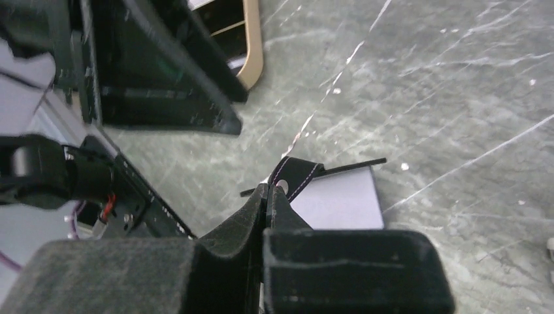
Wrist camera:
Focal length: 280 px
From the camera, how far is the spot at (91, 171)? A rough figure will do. The camera sees the spot at (91, 171) at a depth of 0.41 m.
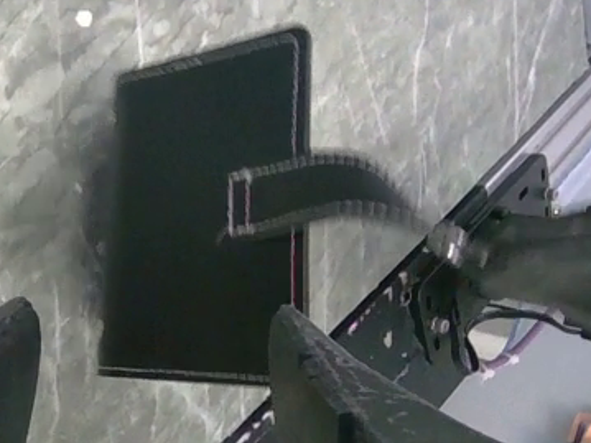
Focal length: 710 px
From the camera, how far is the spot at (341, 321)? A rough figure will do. The camera sees the spot at (341, 321) at a depth of 0.44 m.
